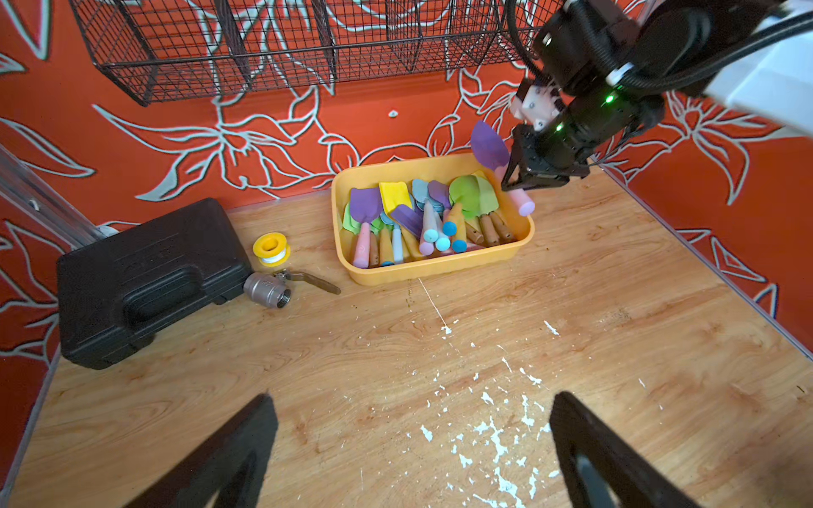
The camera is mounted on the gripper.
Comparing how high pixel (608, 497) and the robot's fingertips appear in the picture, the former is lower.
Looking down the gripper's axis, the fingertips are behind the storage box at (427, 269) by 0.35 m.
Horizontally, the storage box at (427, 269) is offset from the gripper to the right.
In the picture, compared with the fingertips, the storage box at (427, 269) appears higher.
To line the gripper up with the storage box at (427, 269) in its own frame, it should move 0.03 m to the right and 0.16 m down.
